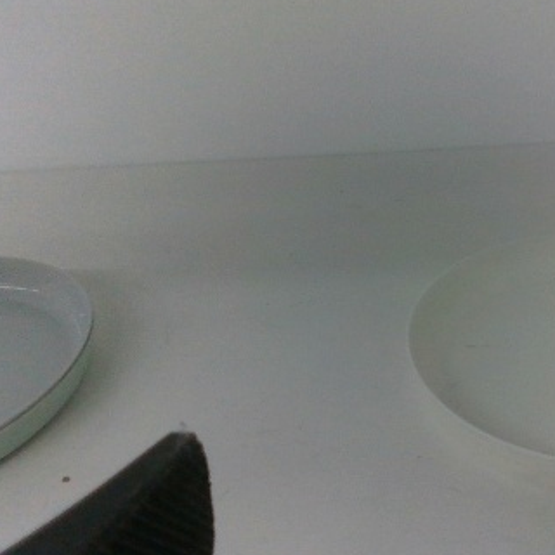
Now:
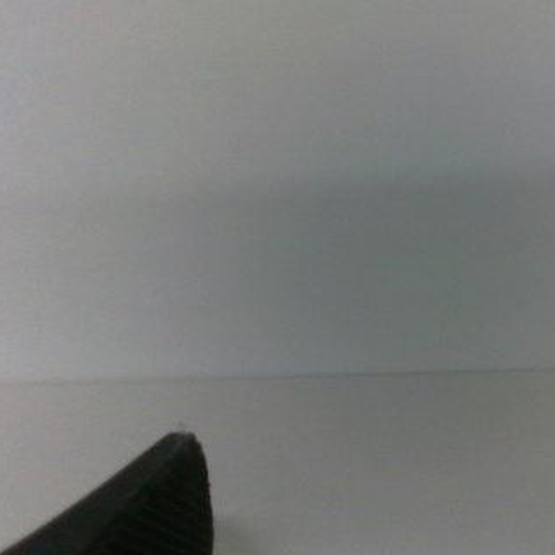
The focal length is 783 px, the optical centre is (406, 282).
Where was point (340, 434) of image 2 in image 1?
[247, 204]
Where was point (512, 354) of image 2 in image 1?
[428, 138]
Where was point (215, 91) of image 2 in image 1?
out of view
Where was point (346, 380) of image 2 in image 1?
[254, 165]
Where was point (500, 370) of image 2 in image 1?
[415, 154]
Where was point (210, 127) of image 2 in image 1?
out of view
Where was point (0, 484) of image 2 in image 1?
out of view
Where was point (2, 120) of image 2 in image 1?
out of view
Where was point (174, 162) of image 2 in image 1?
out of view
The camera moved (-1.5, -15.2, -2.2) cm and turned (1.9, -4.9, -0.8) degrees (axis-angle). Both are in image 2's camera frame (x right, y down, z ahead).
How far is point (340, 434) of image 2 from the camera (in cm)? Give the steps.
Match in image 1: (247, 204)
Lens distortion: small
Corrected for the turn = (247, 204) rotated by (-1.9, 4.9, 0.8) degrees = (317, 229)
Disparity in y = 229 - 434 = -205 px
Pixels from centre = 229 - 282 = -53 px
Depth = (focal length × move down - pixels from centre × move ahead) / disparity = (783 × (-15.2) - (-53) × (-2.2)) / (-205) = (-11901.6 - 116.6) / (-205) = -12018.2 / (-205) = 58.6 cm
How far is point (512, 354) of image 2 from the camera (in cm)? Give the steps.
Match in image 1: (428, 138)
Lens distortion: small
Corrected for the turn = (428, 138) rotated by (-1.9, 4.9, 0.8) degrees = (497, 165)
Disparity in y = 165 - 354 = -189 px
Pixels from centre = 165 - 282 = -117 px
Depth = (focal length × move down - pixels from centre × move ahead) / disparity = (783 × (-15.2) - (-117) × (-2.2)) / (-189) = (-11901.6 - 257.4) / (-189) = -12159 / (-189) = 64.3 cm
